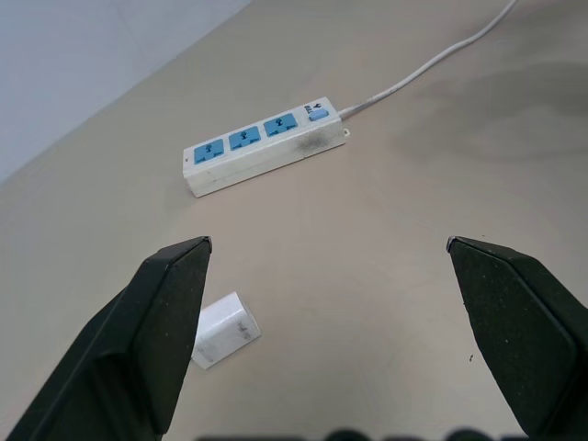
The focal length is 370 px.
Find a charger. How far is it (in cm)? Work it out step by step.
Location: (224, 332)
Edge pixels: (204, 308), (232, 353)
Apparent span = sqrt((232 - 204)^2 + (353 - 308)^2) = 53 px
Physical span ≈ 3.9 cm
Distance from the camera = focal length * physical span / apparent span = 370 * 3.9 / 53 = 27.2 cm
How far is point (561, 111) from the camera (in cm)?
33.8
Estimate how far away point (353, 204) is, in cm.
33.2
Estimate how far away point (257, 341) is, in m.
0.264
